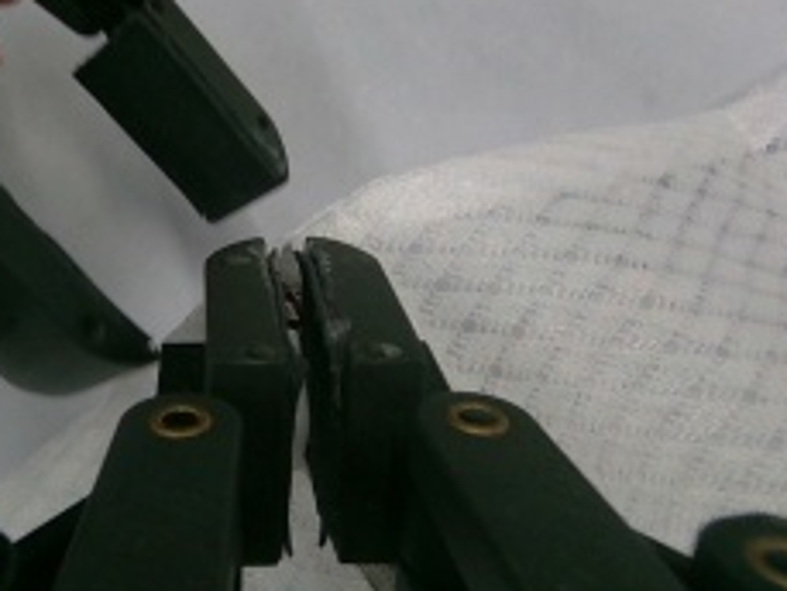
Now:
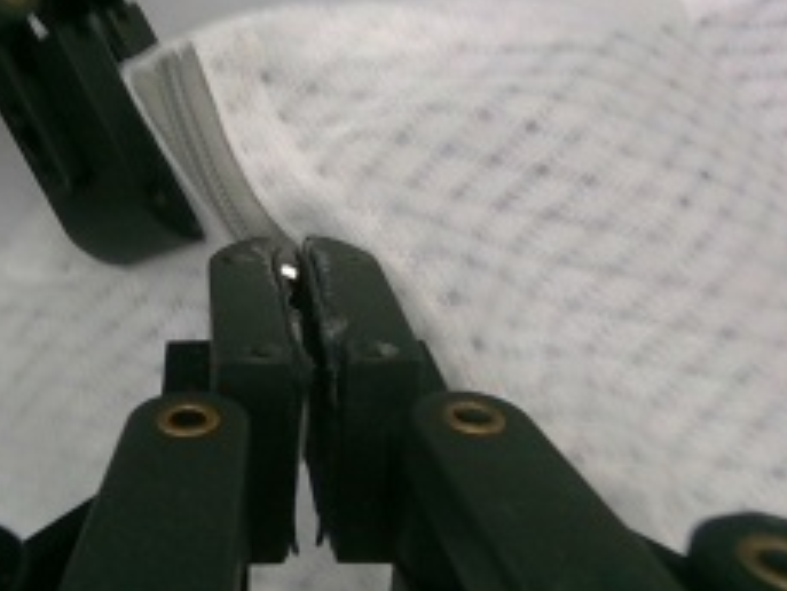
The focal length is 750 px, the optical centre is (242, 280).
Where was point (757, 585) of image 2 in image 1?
on the gripper
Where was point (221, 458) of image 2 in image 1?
on the gripper
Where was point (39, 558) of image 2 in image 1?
on the gripper
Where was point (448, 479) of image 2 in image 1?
on the gripper
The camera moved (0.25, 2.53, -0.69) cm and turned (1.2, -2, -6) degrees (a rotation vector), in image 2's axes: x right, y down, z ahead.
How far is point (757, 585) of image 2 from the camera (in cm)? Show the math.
In image 1: it moves with the camera, so can't triangulate
Depth: about 5.3 cm
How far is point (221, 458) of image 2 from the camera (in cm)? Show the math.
In image 1: it moves with the camera, so can't triangulate
Depth: about 6.4 cm
